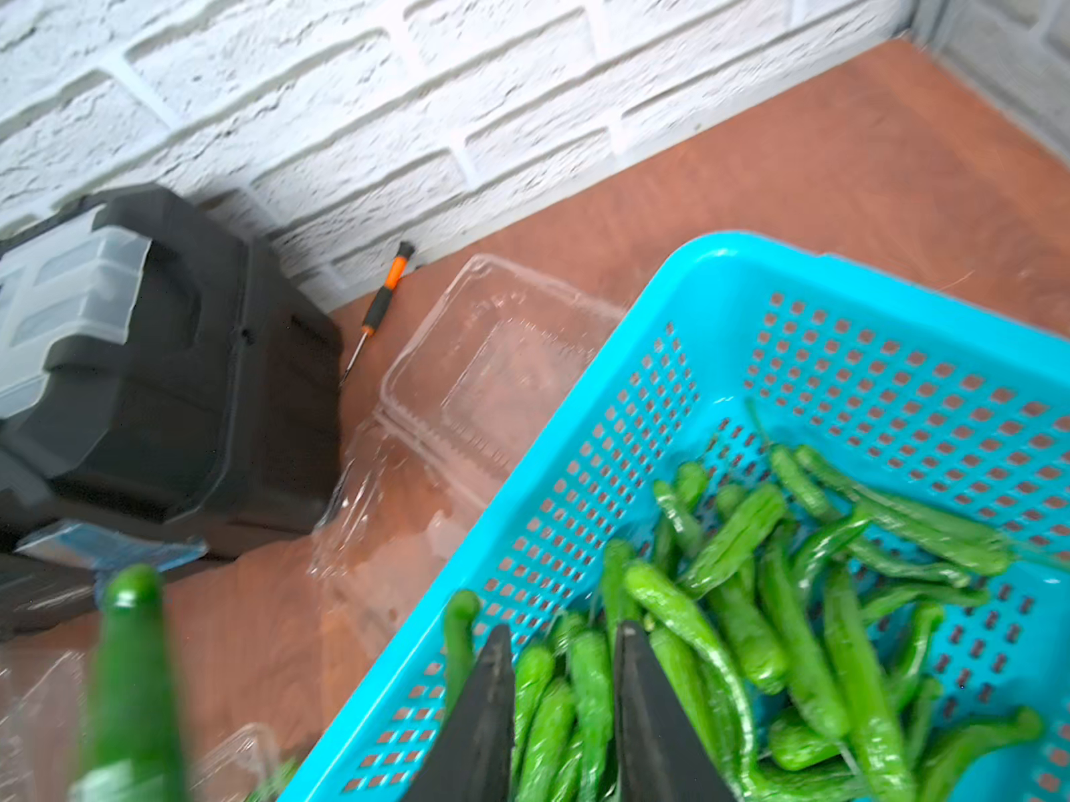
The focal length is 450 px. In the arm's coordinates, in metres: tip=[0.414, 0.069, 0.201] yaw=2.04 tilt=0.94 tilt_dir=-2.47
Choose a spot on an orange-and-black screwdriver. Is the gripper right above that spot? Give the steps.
Orange-and-black screwdriver: at (382, 305)
Spot straight below the gripper: (662, 643)
Offset right in the image ≈ -0.239 m
Offset up in the image ≈ 0.257 m
Image right, in the arm's axes = (cos(yaw), sin(yaw)) = (cos(2.04), sin(2.04)) = (-0.452, 0.892)
Image up, in the arm's axes = (-sin(yaw), cos(yaw)) = (-0.892, -0.452)
Move = offset right * image right + offset up * image up = -0.239 * (-0.452, 0.892) + 0.257 * (-0.892, -0.452) = (-0.121, -0.329) m
New position = tip + move = (0.414, 0.069) + (-0.121, -0.329) = (0.293, -0.260) m
Distance to move = sqrt((-0.121)^2 + (-0.329)^2) = 0.351 m
Lined up (within 0.02 m)? 0.351 >= 0.02, so no
